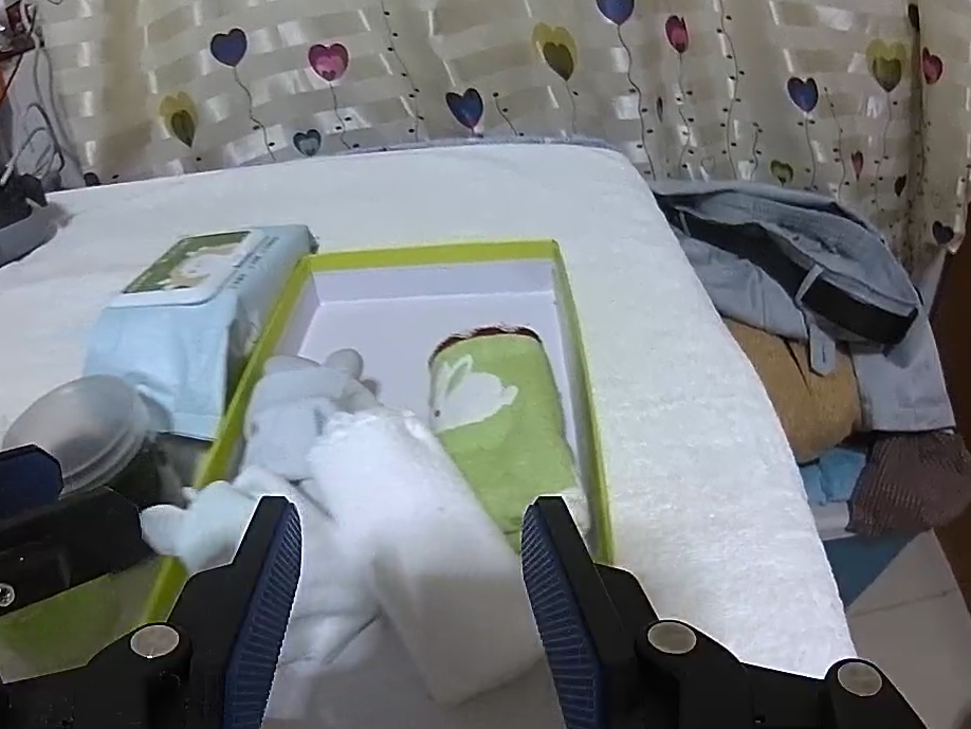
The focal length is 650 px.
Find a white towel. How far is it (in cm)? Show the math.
Pixel: (447, 575)
Edge pixels: (374, 580), (485, 512)
Apparent size = sqrt((485 - 374)^2 + (580 - 512)^2) = 130 px
True size: about 4.1 cm
Distance from the camera = focal length * true size / apparent size = 650 * 4.1 / 130 = 20.5 cm
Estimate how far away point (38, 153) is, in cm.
87.6
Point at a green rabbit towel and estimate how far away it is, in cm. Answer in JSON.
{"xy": [494, 388], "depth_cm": 26.1}
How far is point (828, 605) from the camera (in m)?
0.191
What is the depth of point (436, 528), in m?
0.198
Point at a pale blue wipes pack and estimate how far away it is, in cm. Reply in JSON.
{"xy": [183, 326], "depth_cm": 29.4}
